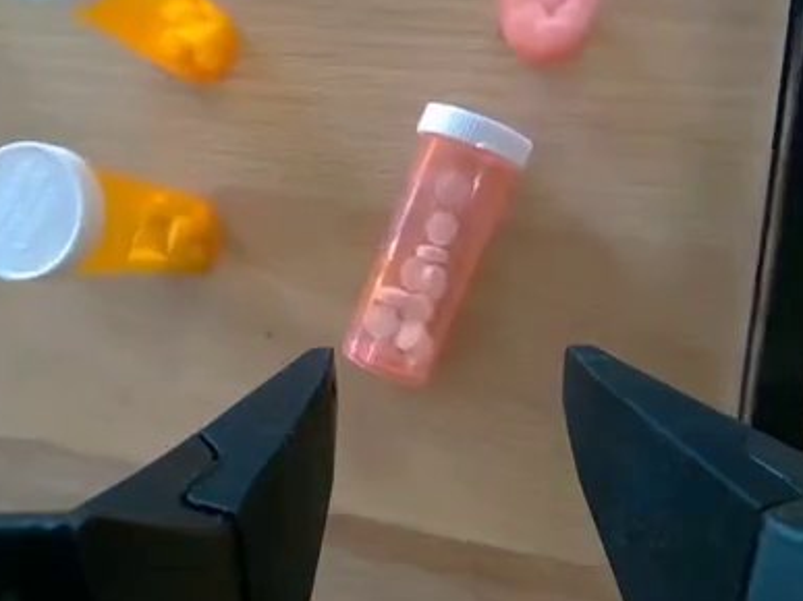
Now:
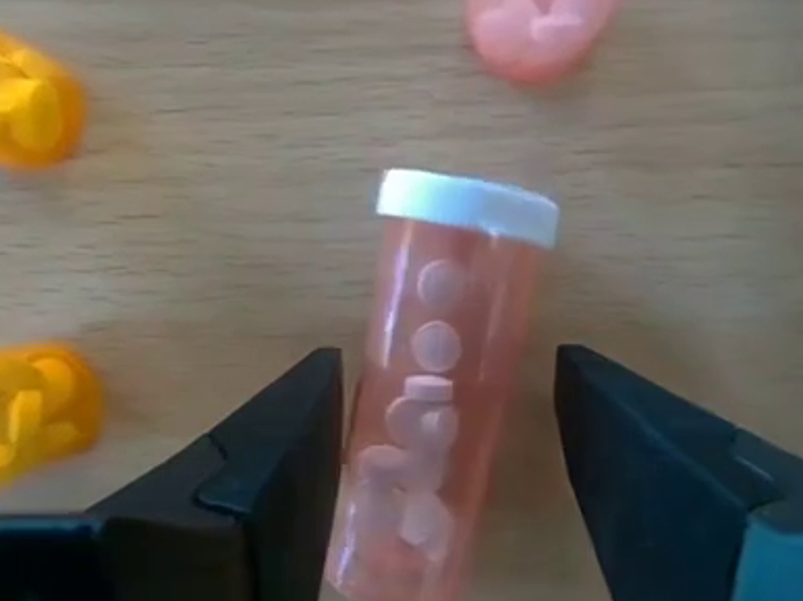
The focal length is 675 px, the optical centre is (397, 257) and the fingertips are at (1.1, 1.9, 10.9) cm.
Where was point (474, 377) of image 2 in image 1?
[460, 252]
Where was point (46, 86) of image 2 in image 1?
[220, 28]
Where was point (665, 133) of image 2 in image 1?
[623, 108]
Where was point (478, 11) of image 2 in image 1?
[507, 10]
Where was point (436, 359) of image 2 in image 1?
[439, 235]
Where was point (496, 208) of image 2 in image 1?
[492, 135]
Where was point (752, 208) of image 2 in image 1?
[674, 167]
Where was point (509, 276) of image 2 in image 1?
[492, 184]
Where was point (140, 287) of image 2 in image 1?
[257, 167]
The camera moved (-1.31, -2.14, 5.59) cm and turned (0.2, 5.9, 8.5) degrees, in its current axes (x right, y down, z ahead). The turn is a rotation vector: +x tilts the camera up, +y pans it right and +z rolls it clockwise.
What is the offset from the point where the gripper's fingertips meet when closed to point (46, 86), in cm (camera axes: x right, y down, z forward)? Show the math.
Match in image 1: (220, 28)
Lens distortion: small
With the camera's turn undone = (220, 28) rotated by (-0.2, -5.9, -8.5) degrees = (110, 57)
Shift in x = 110 − 46 = 64 px
Pixels from centre = 110 − 397 = -287 px
Depth = (focal length × move right − pixels from centre × move ahead) / shift = (675 × (-1.31) − (-287) × 5.59) / 64 = (-884.25 − (-1604.33)) / 64 = 720.08 / 64 = 11.3 cm
Right of the camera = (x − centre x) × depth / focal length = (46 − 397) × 11.3 / 675 = -5.9 cm
Down from the camera = (y − centre y) × depth / focal length = (86 − 257) × 11.3 / 675 = -2.9 cm
From the fingertips = (right, down, depth) − fingertips = (-5.9, -2.9, 11.3) − (1.1, 1.9, 10.9) = (-7.0, -4.8, 0.4) cm
Between the fingers? no
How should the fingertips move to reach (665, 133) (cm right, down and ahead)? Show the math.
Match in image 1: (623, 108)
Lens distortion: small
With the camera's turn undone = (623, 108) rotated by (-0.2, -5.9, -8.5) degrees = (525, 89)
Shift in x = 525 − 665 = -140 px
Pixels from centre = 525 − 397 = 128 px
Depth = (focal length × move right − pixels from centre × move ahead) / shift = (675 × (-1.31) − 128 × 5.59) / (-140) = (-884.25 − 715.52) / (-140) = -1599.77 / (-140) = 11.4 cm
Right of the camera = (x − centre x) × depth / focal length = (665 − 397) × 11.4 / 675 = 4.5 cm
Down from the camera = (y − centre y) × depth / focal length = (133 − 257) × 11.4 / 675 = -2.1 cm
From the fingertips = (right, down, depth) − fingertips = (4.5, -2.1, 11.4) − (1.1, 1.9, 10.9) = (3.4, -4.0, 0.5) cm
Between the fingers? no
